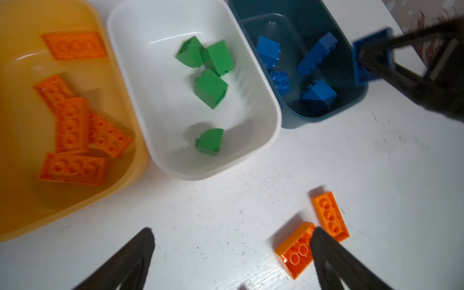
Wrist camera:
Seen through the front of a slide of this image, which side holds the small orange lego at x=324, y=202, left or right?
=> right
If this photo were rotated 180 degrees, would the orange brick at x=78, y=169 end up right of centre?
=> yes
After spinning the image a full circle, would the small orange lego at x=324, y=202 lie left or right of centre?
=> right
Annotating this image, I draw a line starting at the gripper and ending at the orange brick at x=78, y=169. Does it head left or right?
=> left
